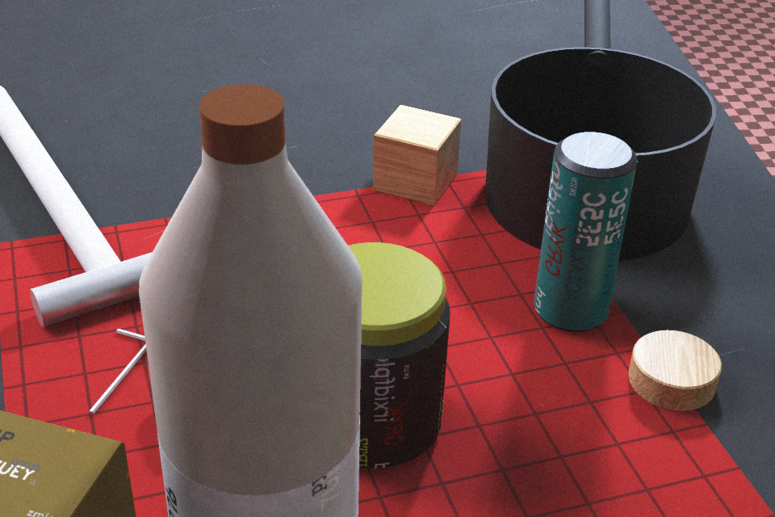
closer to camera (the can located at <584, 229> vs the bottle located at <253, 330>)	bottle
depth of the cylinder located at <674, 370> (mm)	728
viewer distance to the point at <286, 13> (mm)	1192
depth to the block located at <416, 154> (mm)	887
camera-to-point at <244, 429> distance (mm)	438
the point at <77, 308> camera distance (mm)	775
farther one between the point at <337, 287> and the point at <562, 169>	point at <562, 169>
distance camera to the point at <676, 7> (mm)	3135
